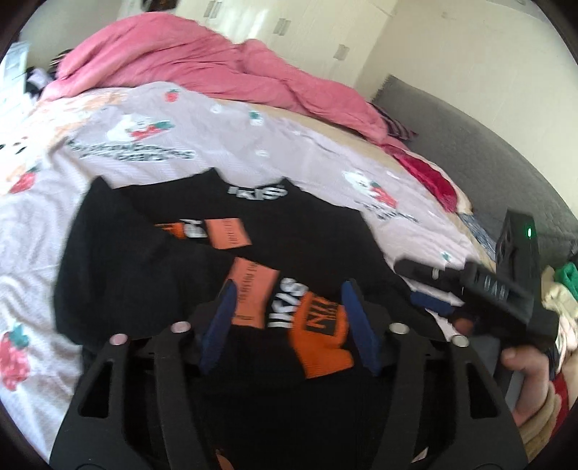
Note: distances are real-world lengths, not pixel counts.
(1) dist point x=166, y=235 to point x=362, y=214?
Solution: The distance is about 33.8 centimetres.
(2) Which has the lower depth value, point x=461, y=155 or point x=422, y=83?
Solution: That's point x=461, y=155.
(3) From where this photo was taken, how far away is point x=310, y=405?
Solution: 14.1 centimetres or so.
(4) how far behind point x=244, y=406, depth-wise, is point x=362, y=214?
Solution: Point x=362, y=214 is farther by 28.6 centimetres.
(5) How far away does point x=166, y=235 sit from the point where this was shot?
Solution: Approximately 19.9 centimetres.
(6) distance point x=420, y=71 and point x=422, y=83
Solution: About 17.8 centimetres.
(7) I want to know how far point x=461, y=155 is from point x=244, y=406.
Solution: Estimated: 166.8 centimetres.
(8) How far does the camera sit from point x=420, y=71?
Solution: About 153.2 centimetres.
